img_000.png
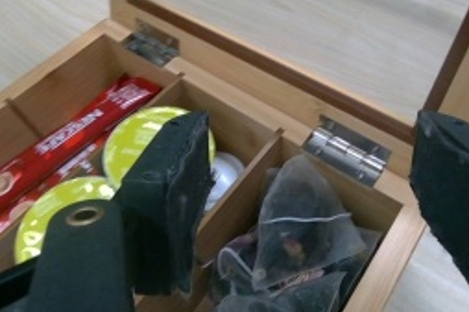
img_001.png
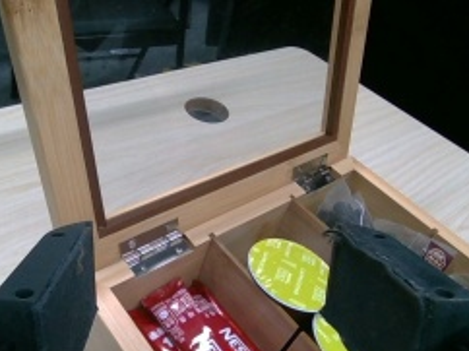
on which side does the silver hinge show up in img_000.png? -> Right.
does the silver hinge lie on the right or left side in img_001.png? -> Left.
